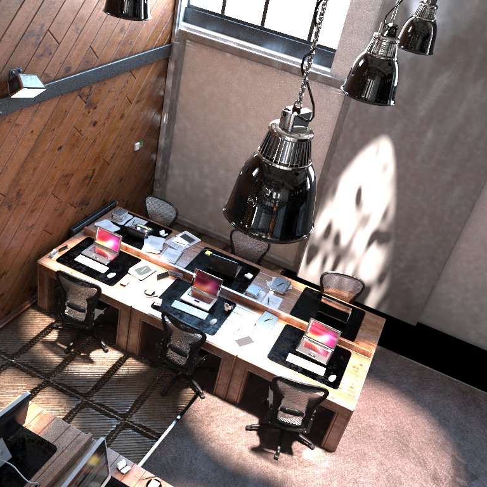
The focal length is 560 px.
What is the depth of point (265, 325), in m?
6.667
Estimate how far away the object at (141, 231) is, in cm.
777.0
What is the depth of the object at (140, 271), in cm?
709.8
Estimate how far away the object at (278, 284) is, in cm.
741.1
